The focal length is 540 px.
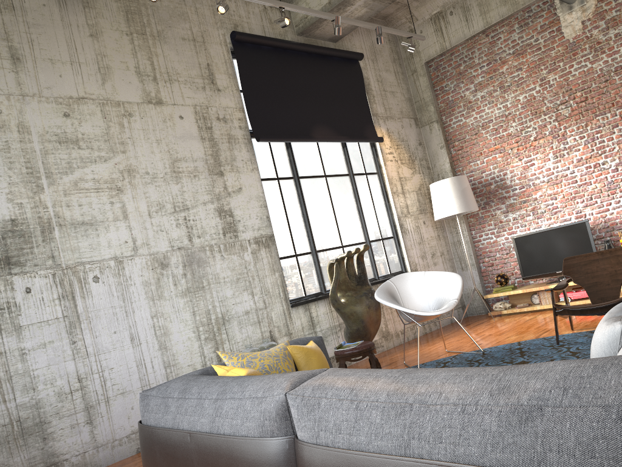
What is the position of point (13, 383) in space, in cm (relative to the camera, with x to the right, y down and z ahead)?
(-250, 111, 453)

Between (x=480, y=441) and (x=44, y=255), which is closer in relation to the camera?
(x=480, y=441)

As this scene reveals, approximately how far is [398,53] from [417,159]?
1.92 metres

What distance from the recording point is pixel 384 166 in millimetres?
8467

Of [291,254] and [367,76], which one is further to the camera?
[367,76]

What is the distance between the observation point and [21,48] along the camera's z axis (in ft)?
16.8

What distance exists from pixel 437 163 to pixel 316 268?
337 centimetres

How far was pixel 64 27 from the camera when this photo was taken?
5.45m

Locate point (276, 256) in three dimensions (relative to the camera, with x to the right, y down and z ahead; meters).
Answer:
(-0.42, 0.07, 6.67)

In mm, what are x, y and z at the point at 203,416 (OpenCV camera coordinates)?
(-478, 739, 2401)

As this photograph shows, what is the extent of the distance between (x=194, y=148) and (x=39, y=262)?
2150mm

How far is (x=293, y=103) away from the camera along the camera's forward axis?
7378 millimetres

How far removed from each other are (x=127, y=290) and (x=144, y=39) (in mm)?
2854

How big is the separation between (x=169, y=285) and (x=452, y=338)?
3880 mm

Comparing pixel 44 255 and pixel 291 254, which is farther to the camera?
pixel 291 254

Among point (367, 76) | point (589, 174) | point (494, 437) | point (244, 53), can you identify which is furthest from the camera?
point (367, 76)

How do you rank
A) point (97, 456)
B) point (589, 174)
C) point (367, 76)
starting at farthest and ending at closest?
point (367, 76)
point (589, 174)
point (97, 456)

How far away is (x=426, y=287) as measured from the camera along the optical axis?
635cm

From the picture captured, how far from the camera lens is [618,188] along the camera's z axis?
7.33m

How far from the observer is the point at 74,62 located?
545cm

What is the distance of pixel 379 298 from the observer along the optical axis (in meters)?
5.93

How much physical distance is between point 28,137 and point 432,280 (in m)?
4.49

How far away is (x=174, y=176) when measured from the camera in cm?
594
